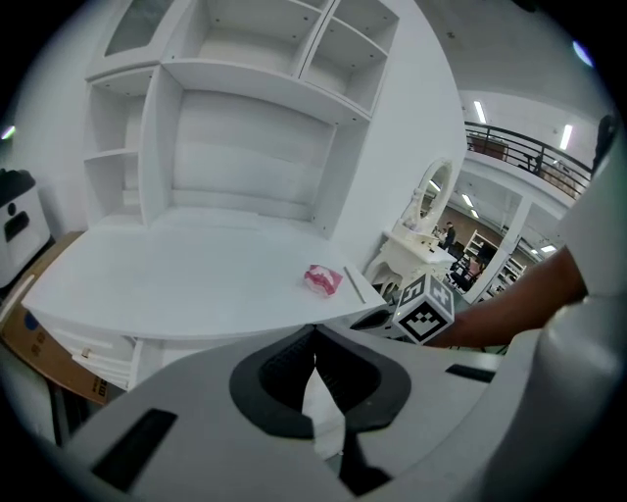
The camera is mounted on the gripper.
Order the packet at column 322, row 278 and the point at column 409, row 196 by distance to the camera: which is closest?

the packet at column 322, row 278

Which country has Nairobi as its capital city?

Nairobi is the capital city of Kenya.

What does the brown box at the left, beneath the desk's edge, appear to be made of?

Cardboard

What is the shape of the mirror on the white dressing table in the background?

The mirror is oval.

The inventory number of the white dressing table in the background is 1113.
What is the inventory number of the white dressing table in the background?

1113

Calculate the distance from the point at column 176, row 287 to the point at column 373, row 145.

1056 mm

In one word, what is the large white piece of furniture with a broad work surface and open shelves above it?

Desk

In terms of depth, which comes first from the camera: the point at column 176, row 287 or the point at column 299, row 175?

the point at column 176, row 287

